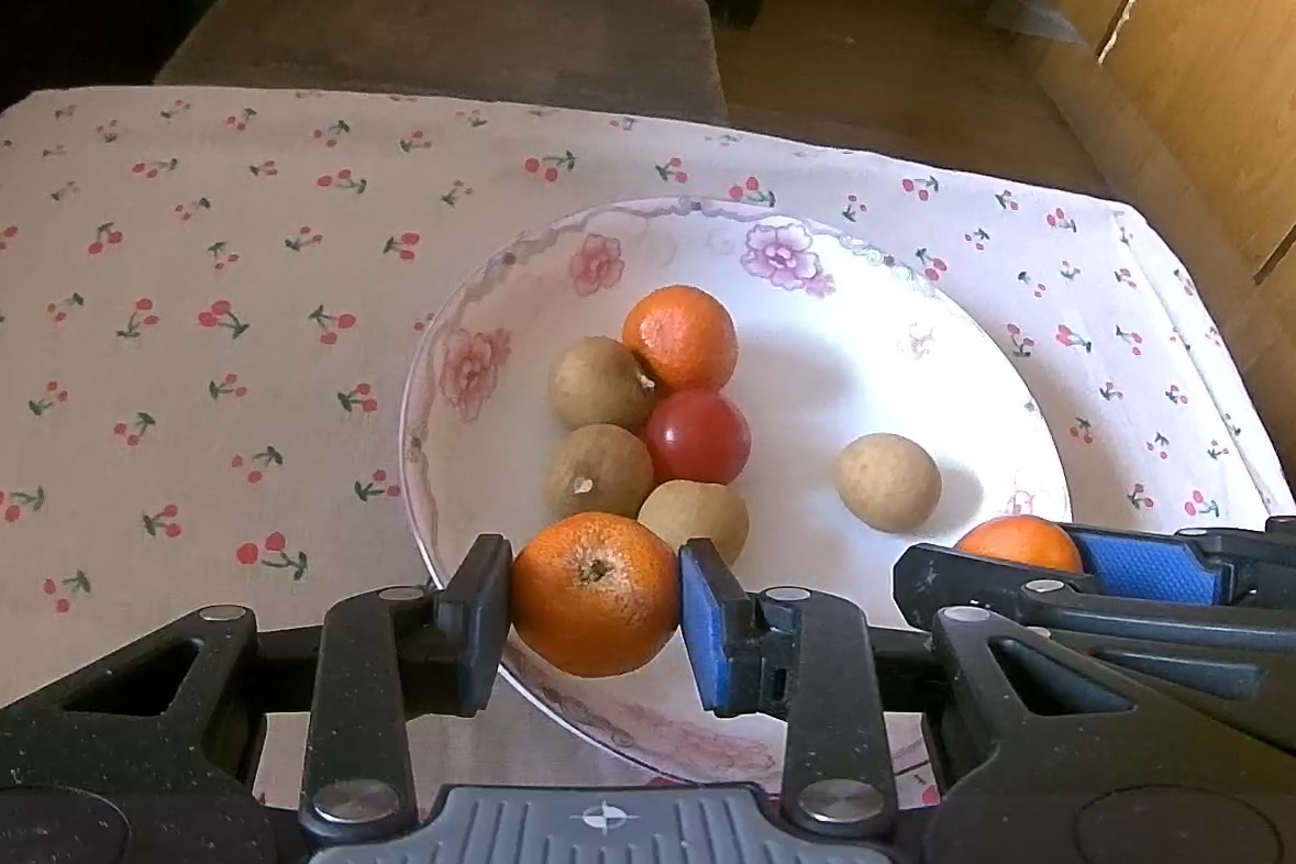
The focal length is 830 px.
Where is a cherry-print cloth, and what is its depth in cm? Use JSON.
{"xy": [108, 401], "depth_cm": 21.8}
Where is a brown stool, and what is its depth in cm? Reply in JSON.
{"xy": [340, 24], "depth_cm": 37.9}
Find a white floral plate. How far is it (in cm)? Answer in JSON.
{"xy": [853, 346], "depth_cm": 26.4}
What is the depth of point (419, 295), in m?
0.269
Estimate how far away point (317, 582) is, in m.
0.198
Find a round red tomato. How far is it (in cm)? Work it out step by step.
Location: (700, 441)
Opposite edges: (644, 436), (750, 436)
Apparent size = 750 − 644 = 106 px
Real size ≈ 2.9 cm
Depth = focal length × real size ÷ apparent size = 830 × 2.9 ÷ 106 = 22.7 cm
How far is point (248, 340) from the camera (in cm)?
24.3
